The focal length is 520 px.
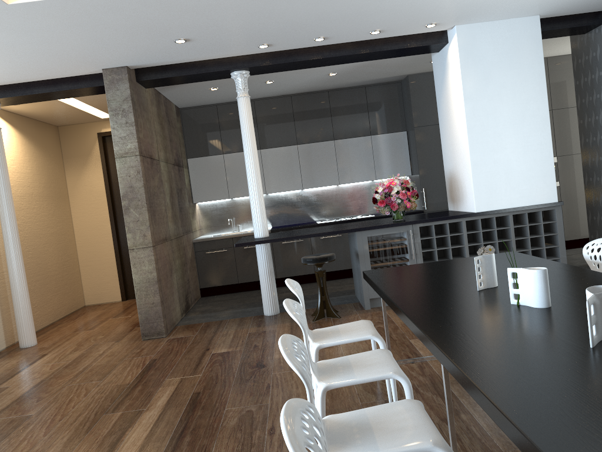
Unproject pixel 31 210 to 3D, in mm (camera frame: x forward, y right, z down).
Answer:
(7312, -3780, -218)

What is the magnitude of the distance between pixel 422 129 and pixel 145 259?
4622 mm

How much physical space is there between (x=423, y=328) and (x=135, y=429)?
2.15 meters

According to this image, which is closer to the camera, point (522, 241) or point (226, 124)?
point (522, 241)

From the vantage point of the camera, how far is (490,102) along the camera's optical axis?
18.9 ft

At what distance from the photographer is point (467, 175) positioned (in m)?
5.92

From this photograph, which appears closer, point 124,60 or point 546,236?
point 124,60

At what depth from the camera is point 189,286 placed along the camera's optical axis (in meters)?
7.37

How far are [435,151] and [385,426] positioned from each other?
257 inches

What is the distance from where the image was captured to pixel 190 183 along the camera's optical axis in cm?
839

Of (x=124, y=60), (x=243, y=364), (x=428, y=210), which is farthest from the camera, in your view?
(x=428, y=210)

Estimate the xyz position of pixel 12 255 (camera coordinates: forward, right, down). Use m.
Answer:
(6.13, -3.40, 0.34)

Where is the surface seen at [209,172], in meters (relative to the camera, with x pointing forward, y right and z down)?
(8.38, -1.47, -0.86)

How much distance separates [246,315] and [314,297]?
1.04 metres

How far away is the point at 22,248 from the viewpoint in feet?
22.7

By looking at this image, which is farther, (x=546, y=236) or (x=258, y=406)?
(x=546, y=236)

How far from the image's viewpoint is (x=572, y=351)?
178 centimetres

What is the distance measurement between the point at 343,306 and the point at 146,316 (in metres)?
2.26

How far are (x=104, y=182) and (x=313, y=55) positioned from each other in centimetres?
445

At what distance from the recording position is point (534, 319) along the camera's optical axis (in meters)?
2.20

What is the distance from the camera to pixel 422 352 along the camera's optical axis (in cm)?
419

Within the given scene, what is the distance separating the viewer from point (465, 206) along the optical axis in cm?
611

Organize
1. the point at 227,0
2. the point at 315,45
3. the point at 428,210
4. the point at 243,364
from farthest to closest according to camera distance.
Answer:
1. the point at 428,210
2. the point at 315,45
3. the point at 243,364
4. the point at 227,0
